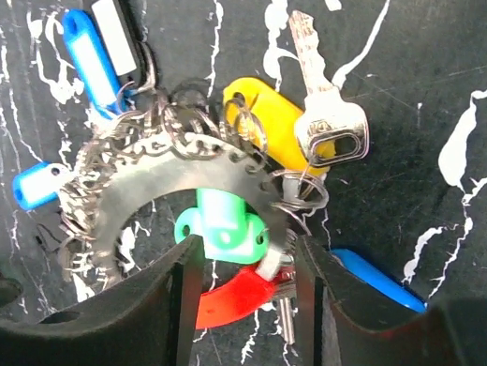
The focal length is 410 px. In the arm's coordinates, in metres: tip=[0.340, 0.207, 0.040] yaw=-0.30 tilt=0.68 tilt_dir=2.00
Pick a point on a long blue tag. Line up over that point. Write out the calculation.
Long blue tag: at (91, 55)
Where the gripper would land: (272, 221)
Offset right in the image ≈ -0.086 m
Offset up in the image ≈ 0.062 m
Image right, in the arm's axes = (cos(yaw), sin(yaw)) = (cos(-0.30), sin(-0.30)) = (0.955, -0.296)
Image up, in the arm's axes = (-sin(yaw), cos(yaw)) = (0.296, 0.955)
Move = offset right * image right + offset up * image up = -0.086 * (0.955, -0.296) + 0.062 * (0.296, 0.955) = (-0.064, 0.085) m
New position = tip + move = (0.340, 0.207) + (-0.064, 0.085) = (0.276, 0.292) m
Distance to move = sqrt((-0.064)^2 + 0.085^2) = 0.106 m
Lined up to begin with (within 0.02 m)? 0.106 >= 0.02, so no
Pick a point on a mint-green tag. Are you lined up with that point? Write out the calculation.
Mint-green tag: at (222, 230)
Where the gripper would land: (272, 221)
Offset right in the image ≈ -0.020 m
Offset up in the image ≈ -0.006 m
Image right, in the arm's axes = (cos(yaw), sin(yaw)) = (cos(-0.30), sin(-0.30)) = (0.955, -0.296)
Image up, in the arm's axes = (-sin(yaw), cos(yaw)) = (0.296, 0.955)
Move = offset right * image right + offset up * image up = -0.020 * (0.955, -0.296) + (-0.006) * (0.296, 0.955) = (-0.021, 0.000) m
New position = tip + move = (0.340, 0.207) + (-0.021, 0.000) = (0.319, 0.207) m
Distance to move = sqrt((-0.021)^2 + 0.000^2) = 0.021 m
Lined up (within 0.02 m)? 0.021 >= 0.02, so no
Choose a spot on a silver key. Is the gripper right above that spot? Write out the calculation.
Silver key: at (325, 107)
Where the gripper would land: (272, 221)
Offset right in the image ≈ 0.019 m
Offset up in the image ≈ 0.047 m
Image right, in the arm's axes = (cos(yaw), sin(yaw)) = (cos(-0.30), sin(-0.30)) = (0.955, -0.296)
Image up, in the arm's axes = (-sin(yaw), cos(yaw)) = (0.296, 0.955)
Move = offset right * image right + offset up * image up = 0.019 * (0.955, -0.296) + 0.047 * (0.296, 0.955) = (0.032, 0.039) m
New position = tip + move = (0.340, 0.207) + (0.032, 0.039) = (0.372, 0.246) m
Distance to move = sqrt(0.032^2 + 0.039^2) = 0.050 m
Lined up (within 0.02 m)? 0.050 >= 0.02, so no
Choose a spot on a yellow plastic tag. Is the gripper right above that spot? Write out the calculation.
Yellow plastic tag: at (268, 117)
Where the gripper would land: (272, 221)
Offset right in the image ≈ -0.003 m
Offset up in the image ≈ 0.042 m
Image right, in the arm's axes = (cos(yaw), sin(yaw)) = (cos(-0.30), sin(-0.30)) = (0.955, -0.296)
Image up, in the arm's axes = (-sin(yaw), cos(yaw)) = (0.296, 0.955)
Move = offset right * image right + offset up * image up = -0.003 * (0.955, -0.296) + 0.042 * (0.296, 0.955) = (0.010, 0.041) m
New position = tip + move = (0.340, 0.207) + (0.010, 0.041) = (0.350, 0.248) m
Distance to move = sqrt(0.010^2 + 0.041^2) = 0.042 m
Lined up (within 0.02 m)? 0.042 >= 0.02, so no
